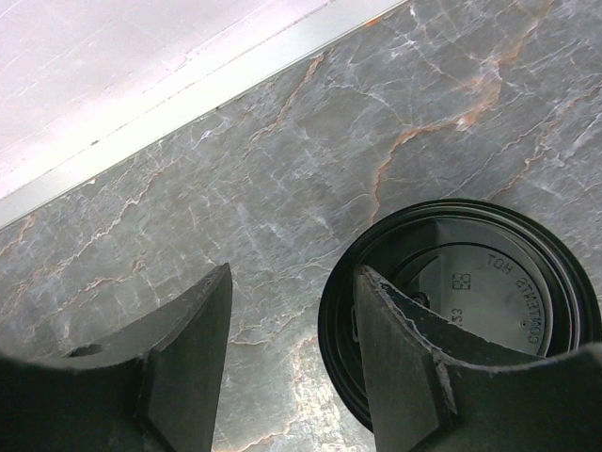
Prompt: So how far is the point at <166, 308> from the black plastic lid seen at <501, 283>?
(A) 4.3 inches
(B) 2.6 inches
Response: A

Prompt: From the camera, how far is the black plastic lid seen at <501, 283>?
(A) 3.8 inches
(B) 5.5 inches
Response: B

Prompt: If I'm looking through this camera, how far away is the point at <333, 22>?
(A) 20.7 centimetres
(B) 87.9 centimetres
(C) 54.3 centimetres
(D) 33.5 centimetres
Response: A

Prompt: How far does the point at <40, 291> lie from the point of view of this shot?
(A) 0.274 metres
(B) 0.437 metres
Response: A

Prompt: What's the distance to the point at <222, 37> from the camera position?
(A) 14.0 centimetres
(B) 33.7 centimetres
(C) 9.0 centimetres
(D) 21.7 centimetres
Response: D

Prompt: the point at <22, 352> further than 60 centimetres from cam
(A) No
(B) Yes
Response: A

